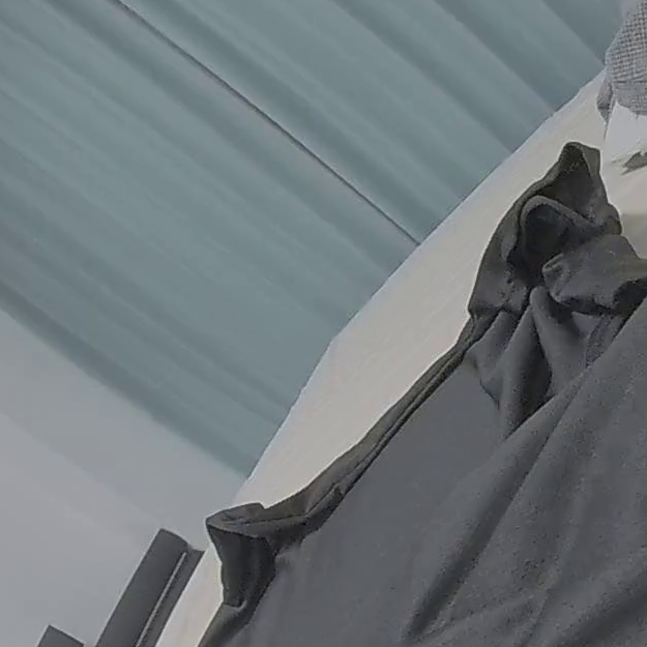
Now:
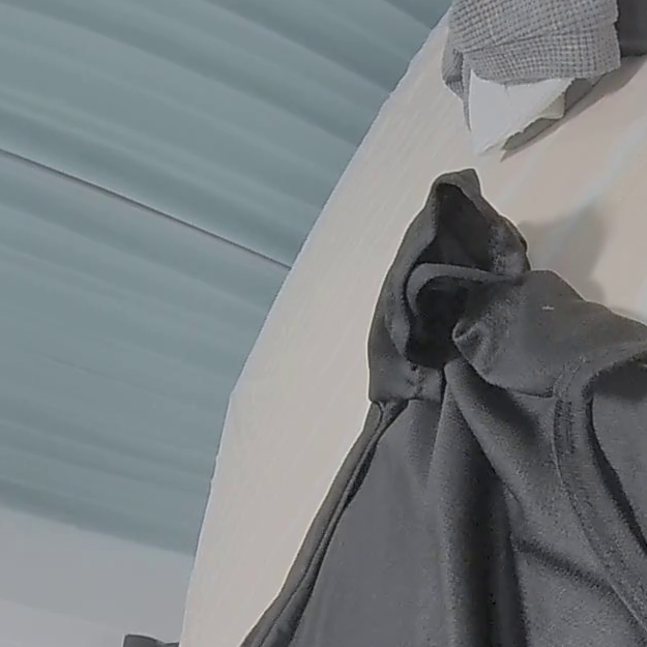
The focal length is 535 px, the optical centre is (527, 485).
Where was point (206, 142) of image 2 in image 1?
[378, 110]
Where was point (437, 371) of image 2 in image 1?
[525, 288]
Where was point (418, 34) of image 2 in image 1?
[589, 63]
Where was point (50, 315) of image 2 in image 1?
[192, 220]
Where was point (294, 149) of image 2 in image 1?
[454, 139]
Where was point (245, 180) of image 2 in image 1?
[403, 154]
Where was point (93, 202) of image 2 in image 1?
[262, 133]
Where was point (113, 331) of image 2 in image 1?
[244, 253]
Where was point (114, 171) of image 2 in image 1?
[289, 111]
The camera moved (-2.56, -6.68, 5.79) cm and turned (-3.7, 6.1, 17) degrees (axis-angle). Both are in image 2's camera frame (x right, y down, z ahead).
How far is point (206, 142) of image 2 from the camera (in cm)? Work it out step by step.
In image 1: (378, 110)
Lens distortion: too large to triangulate
Depth ≈ 113.7 cm
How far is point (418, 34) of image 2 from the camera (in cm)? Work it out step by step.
In image 1: (589, 63)
Lens distortion: too large to triangulate
Depth ≈ 107.9 cm
